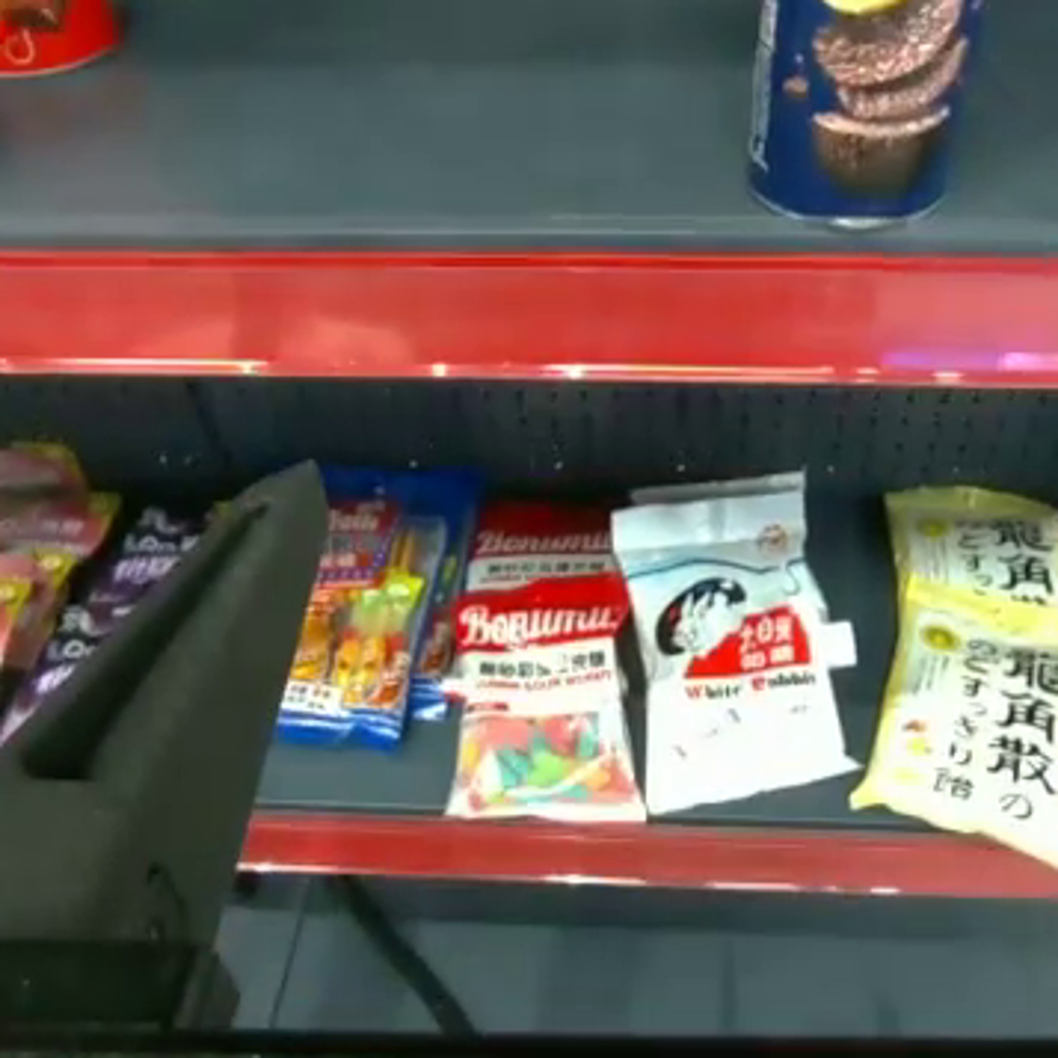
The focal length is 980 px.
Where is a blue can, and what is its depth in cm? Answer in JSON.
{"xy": [863, 105], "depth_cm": 27.9}
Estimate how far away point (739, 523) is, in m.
0.709
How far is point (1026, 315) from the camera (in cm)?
30.3
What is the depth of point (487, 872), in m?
0.637
